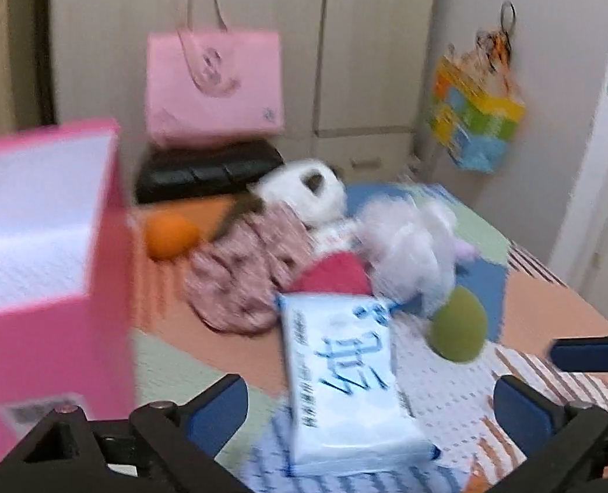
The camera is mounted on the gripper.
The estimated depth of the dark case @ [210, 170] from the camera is 95cm.
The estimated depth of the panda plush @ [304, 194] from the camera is 37cm.
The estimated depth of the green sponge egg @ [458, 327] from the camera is 28cm.
